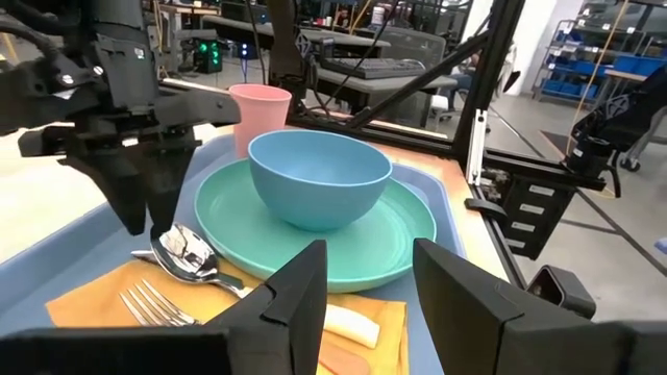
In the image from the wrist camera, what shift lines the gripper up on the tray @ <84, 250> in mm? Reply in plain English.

Shift it 228 mm left and 91 mm down.

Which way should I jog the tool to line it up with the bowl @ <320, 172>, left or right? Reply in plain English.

Easy: left.

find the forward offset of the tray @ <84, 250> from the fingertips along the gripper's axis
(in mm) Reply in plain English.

Estimated 156 mm.

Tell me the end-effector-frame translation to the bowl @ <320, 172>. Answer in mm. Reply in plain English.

You'd move 31 mm left, 65 mm down and 303 mm forward.

